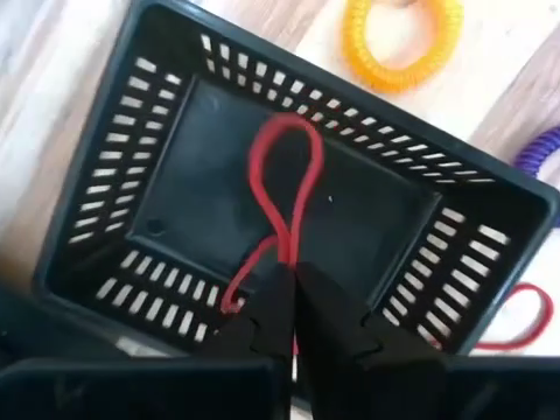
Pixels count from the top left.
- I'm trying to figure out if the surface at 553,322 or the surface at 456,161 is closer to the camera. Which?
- the surface at 456,161
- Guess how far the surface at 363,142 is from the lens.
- 160 mm
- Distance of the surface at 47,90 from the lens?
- 165 mm
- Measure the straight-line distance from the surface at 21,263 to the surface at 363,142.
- 173 mm
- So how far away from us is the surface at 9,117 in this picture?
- 166 mm
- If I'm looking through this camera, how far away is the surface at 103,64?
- 164 mm
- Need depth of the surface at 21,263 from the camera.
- 180 mm
